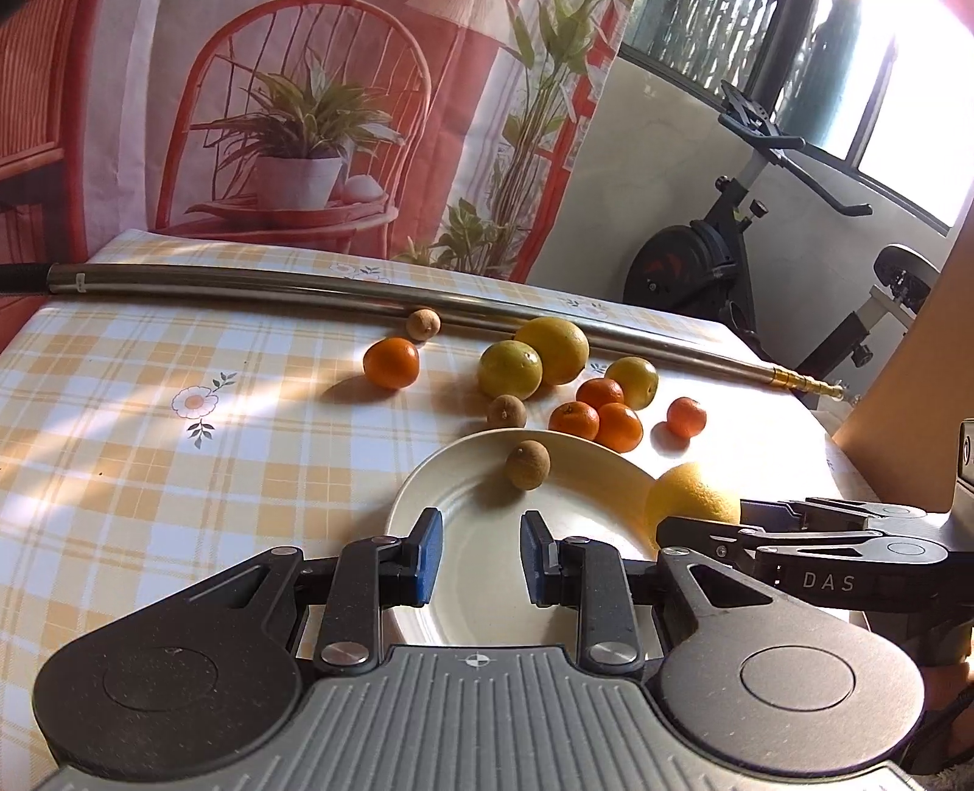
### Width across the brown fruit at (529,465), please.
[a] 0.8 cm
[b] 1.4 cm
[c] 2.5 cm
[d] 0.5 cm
c

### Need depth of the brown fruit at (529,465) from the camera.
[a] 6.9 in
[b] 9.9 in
b

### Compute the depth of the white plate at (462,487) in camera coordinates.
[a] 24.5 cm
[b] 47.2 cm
a

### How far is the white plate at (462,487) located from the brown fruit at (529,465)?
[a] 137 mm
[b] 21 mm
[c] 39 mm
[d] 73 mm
c

